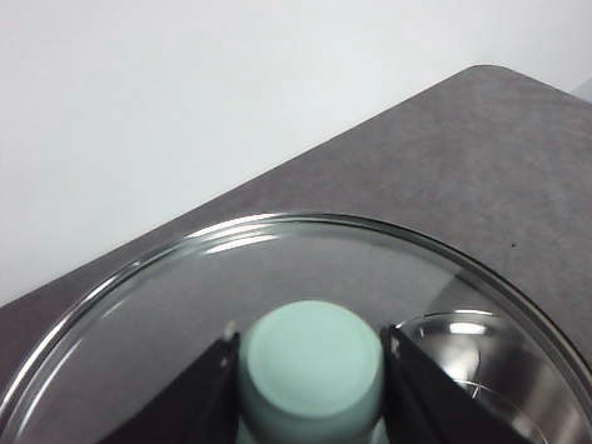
<question>Tell me if the surface at x=343, y=225 is beyond 76 millimeters from the camera. True or false?</question>
<answer>true</answer>
<question>how much behind the surface at x=86, y=39 is the surface at x=543, y=141
Answer in mm.</question>
<answer>around 316 millimeters</answer>
<question>Could you tell me how far apart the surface at x=543, y=141 and the surface at x=86, y=39 really are, in mm?</question>
<answer>around 617 millimeters</answer>
<question>Which of the surface at x=381, y=433 and the surface at x=69, y=59 is at the front, depth-wise?</question>
<answer>the surface at x=381, y=433</answer>
